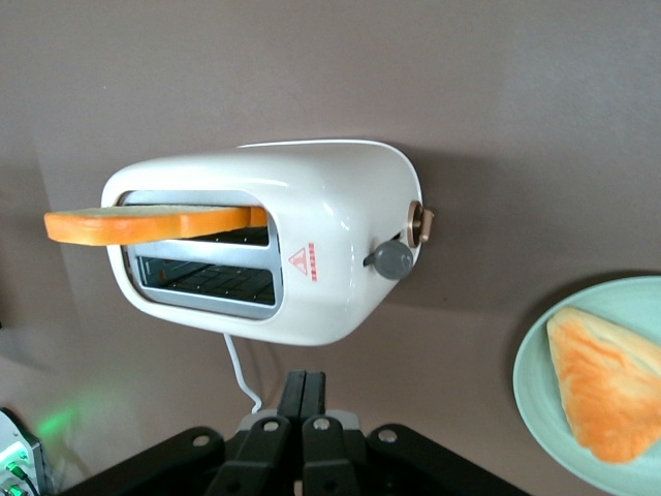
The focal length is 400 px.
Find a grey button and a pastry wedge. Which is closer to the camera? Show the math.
Grey button: pixel (394, 259), depth ≈ 23.6 cm
Pastry wedge: pixel (607, 399), depth ≈ 29.5 cm
Depths: 23.6 < 29.5
Closer: grey button
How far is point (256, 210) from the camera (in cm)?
27.0
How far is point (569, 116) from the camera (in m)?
0.30
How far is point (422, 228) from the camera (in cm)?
32.7
